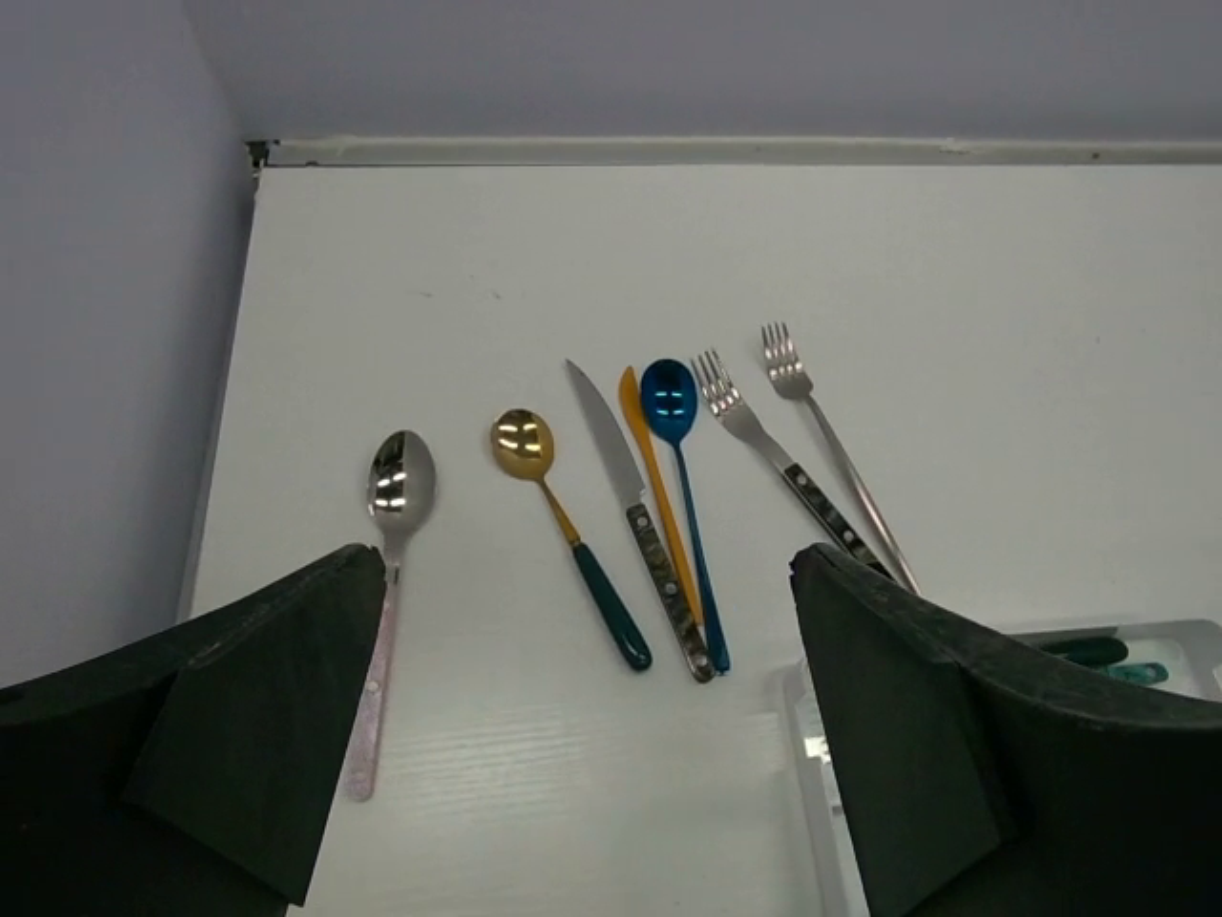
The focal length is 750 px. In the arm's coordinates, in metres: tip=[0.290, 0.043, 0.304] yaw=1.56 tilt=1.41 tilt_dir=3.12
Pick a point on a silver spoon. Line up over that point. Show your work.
Silver spoon: at (401, 472)
Going straight down, the gripper lands at: (572, 766)
Error right in the image ≈ -0.106 m
Error up in the image ≈ 0.162 m
Image right, in the arm's axes = (cos(yaw), sin(yaw)) = (cos(1.56), sin(1.56)) = (0.011, 1.000)
Image up, in the arm's axes = (-sin(yaw), cos(yaw)) = (-1.000, 0.011)
Move = error right · image right + error up · image up = -0.106 · (0.011, 1.000) + 0.162 · (-1.000, 0.011) = (-0.163, -0.104) m
Target = tip + move = (0.290, 0.043) + (-0.163, -0.104) = (0.127, -0.061) m
Distance to move = √((-0.163)² + (-0.104)²) = 0.193 m
Lined up before moving (within 0.02 m)? 0.193 ≥ 0.02, so no
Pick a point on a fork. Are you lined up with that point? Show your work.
Fork: at (787, 371)
Going straight down, the gripper lands at: (572, 766)
Error right in the image ≈ 0.148 m
Error up in the image ≈ 0.264 m
Image right, in the arm's axes = (cos(yaw), sin(yaw)) = (cos(1.56), sin(1.56)) = (0.011, 1.000)
Image up, in the arm's axes = (-sin(yaw), cos(yaw)) = (-1.000, 0.011)
Move = error right · image right + error up · image up = 0.148 · (0.011, 1.000) + 0.264 · (-1.000, 0.011) = (-0.262, 0.151) m
Target = tip + move = (0.290, 0.043) + (-0.262, 0.151) = (0.028, 0.194) m
Distance to move = √((-0.262)² + 0.151²) = 0.302 m
Lined up (within 0.02 m)? 0.302 ≥ 0.02, so no
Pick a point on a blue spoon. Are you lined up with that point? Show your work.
Blue spoon: at (669, 386)
Going straight down, the gripper lands at: (572, 766)
Error right in the image ≈ 0.059 m
Error up in the image ≈ 0.233 m
Image right, in the arm's axes = (cos(yaw), sin(yaw)) = (cos(1.56), sin(1.56)) = (0.011, 1.000)
Image up, in the arm's axes = (-sin(yaw), cos(yaw)) = (-1.000, 0.011)
Move = error right · image right + error up · image up = 0.059 · (0.011, 1.000) + 0.233 · (-1.000, 0.011) = (-0.232, 0.062) m
Target = tip + move = (0.290, 0.043) + (-0.232, 0.062) = (0.058, 0.105) m
Distance to move = √((-0.232)² + 0.062²) = 0.240 m
Lined up (within 0.02 m)? 0.240 ≥ 0.02, so no
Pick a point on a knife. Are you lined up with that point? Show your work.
Knife: at (604, 428)
Going straight down, the gripper lands at: (572, 766)
Error right in the image ≈ 0.018 m
Error up in the image ≈ 0.212 m
Image right, in the arm's axes = (cos(yaw), sin(yaw)) = (cos(1.56), sin(1.56)) = (0.011, 1.000)
Image up, in the arm's axes = (-sin(yaw), cos(yaw)) = (-1.000, 0.011)
Move = error right · image right + error up · image up = 0.018 · (0.011, 1.000) + 0.212 · (-1.000, 0.011) = (-0.212, 0.020) m
Target = tip + move = (0.290, 0.043) + (-0.212, 0.020) = (0.078, 0.063) m
Distance to move = √((-0.212)² + 0.020²) = 0.213 m
Lined up (within 0.02 m)? 0.213 ≥ 0.02, so no
